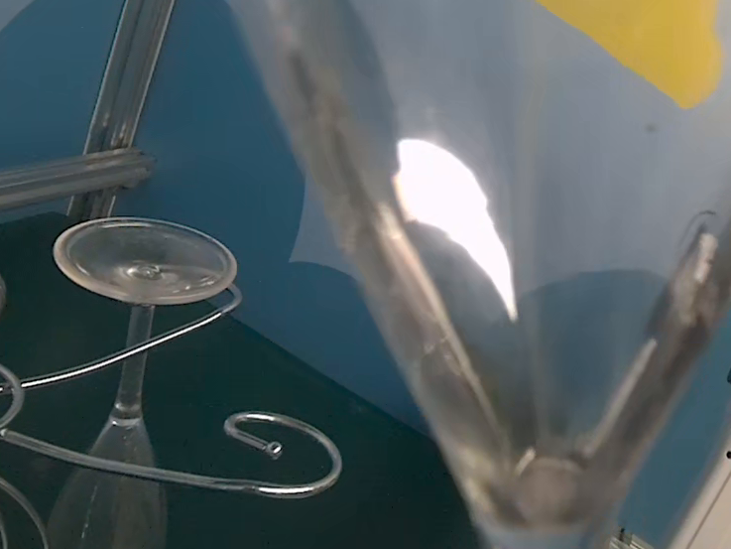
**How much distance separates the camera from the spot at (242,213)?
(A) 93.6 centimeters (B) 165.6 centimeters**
(A) 93.6 centimeters

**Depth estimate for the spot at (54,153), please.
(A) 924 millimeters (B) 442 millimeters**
(A) 924 millimeters

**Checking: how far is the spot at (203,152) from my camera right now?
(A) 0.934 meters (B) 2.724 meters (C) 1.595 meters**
(A) 0.934 meters

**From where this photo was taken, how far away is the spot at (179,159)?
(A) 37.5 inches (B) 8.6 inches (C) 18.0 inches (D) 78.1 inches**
(A) 37.5 inches

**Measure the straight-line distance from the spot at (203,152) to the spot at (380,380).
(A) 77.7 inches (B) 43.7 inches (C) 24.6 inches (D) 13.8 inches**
(D) 13.8 inches

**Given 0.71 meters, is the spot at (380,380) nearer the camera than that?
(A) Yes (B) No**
(B) No

